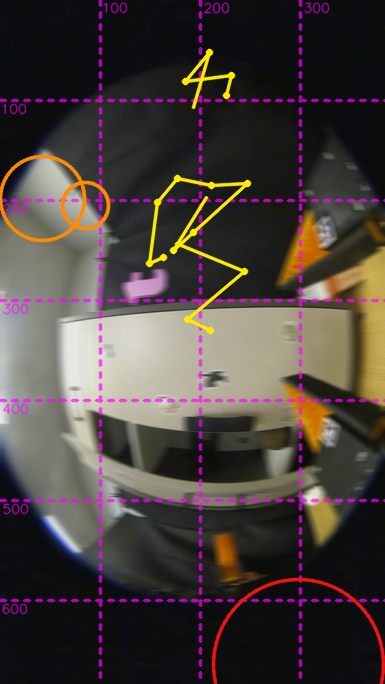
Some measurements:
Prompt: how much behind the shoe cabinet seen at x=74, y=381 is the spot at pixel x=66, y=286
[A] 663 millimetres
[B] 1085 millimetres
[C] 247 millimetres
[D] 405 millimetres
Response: [B] 1085 millimetres

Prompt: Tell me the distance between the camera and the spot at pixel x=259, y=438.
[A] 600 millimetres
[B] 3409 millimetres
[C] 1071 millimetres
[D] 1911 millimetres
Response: [A] 600 millimetres

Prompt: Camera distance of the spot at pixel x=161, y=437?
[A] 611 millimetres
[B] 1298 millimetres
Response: [A] 611 millimetres

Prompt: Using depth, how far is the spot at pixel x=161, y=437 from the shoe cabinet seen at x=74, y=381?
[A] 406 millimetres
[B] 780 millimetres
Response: [A] 406 millimetres

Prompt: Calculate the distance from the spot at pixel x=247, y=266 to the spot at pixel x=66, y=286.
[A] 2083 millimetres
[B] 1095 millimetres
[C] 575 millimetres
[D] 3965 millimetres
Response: [A] 2083 millimetres

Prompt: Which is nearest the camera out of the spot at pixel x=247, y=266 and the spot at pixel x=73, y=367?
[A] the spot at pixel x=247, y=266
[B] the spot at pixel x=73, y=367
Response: [B] the spot at pixel x=73, y=367

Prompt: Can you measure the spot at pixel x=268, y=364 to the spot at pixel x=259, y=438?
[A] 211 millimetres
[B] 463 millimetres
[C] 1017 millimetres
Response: [B] 463 millimetres

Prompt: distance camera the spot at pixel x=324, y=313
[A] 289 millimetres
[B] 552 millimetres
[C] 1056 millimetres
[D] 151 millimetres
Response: [A] 289 millimetres

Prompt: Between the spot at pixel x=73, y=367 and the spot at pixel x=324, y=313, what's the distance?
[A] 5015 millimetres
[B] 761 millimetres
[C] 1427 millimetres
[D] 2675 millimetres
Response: [B] 761 millimetres

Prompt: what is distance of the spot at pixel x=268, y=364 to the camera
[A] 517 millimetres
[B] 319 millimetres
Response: [B] 319 millimetres

